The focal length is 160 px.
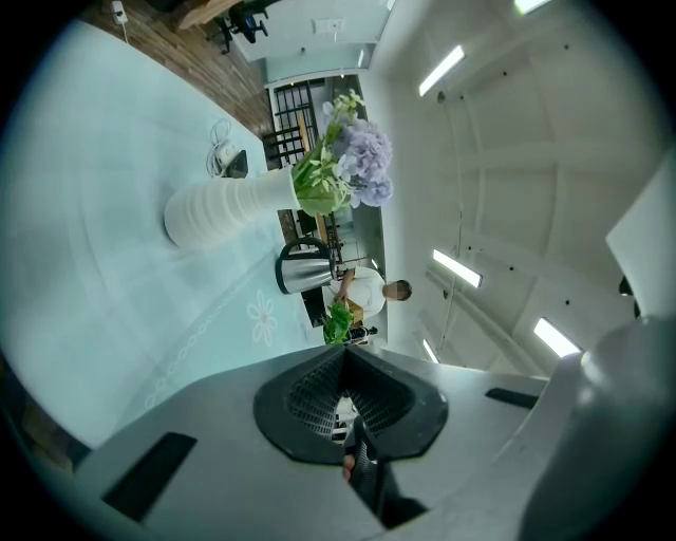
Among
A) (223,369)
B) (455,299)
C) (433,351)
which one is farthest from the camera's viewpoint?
(433,351)

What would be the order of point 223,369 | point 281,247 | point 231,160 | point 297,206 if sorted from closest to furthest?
point 297,206
point 223,369
point 231,160
point 281,247

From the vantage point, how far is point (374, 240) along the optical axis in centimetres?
473.4

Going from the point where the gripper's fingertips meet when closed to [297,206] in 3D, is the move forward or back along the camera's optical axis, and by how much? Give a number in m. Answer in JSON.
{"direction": "forward", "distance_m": 0.079}

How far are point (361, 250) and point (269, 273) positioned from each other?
4.507 m

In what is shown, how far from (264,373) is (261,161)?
2.380ft

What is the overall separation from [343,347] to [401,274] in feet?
15.043

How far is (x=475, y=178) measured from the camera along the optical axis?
2.243 meters

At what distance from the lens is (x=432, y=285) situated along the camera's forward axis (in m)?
4.041

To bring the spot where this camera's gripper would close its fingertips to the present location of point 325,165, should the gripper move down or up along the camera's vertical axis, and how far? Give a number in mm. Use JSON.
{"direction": "up", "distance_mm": 167}

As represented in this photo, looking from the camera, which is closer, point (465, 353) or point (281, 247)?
point (281, 247)

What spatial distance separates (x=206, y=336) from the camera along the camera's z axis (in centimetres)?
20.4

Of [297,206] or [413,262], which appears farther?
[413,262]

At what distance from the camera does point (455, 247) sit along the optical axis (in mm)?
3109

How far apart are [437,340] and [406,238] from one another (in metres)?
3.105

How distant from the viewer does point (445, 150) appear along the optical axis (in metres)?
2.587

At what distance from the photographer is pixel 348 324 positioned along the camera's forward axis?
2.485ft

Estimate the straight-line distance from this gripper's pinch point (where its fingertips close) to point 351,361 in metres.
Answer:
0.017

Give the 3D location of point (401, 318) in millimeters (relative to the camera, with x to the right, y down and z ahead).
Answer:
(1942, 1664, 4900)

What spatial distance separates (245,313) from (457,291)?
4162 millimetres

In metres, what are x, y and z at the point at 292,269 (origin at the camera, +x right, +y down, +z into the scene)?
(-0.184, 0.008, 0.569)

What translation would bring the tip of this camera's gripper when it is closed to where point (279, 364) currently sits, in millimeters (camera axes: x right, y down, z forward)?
(-43, 0, -33)

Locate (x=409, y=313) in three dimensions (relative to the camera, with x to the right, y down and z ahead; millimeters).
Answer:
(2144, 1466, 4794)

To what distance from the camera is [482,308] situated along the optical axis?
2.639 m

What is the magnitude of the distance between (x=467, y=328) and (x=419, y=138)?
4.475 meters

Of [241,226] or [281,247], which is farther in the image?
[281,247]

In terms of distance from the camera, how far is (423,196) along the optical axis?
3.398m
